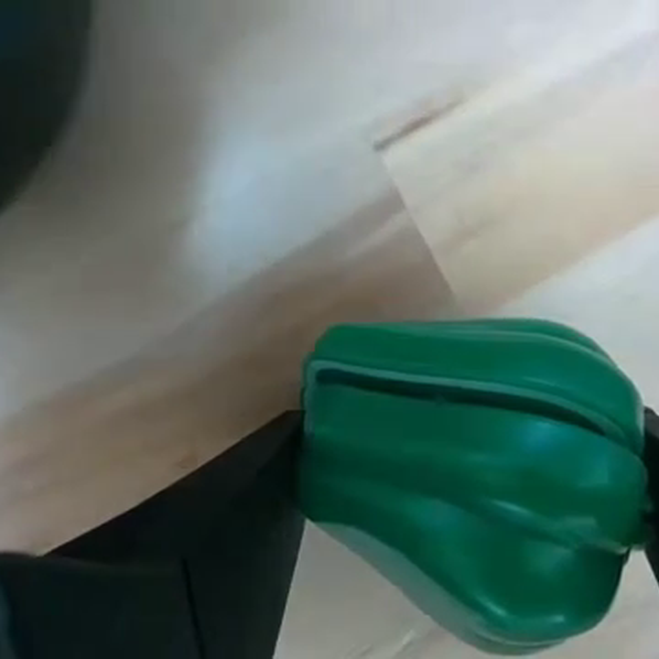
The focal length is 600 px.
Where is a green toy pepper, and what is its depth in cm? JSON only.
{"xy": [473, 475], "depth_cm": 7.8}
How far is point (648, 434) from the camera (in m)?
0.094
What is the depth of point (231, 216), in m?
0.108
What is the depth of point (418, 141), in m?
0.114
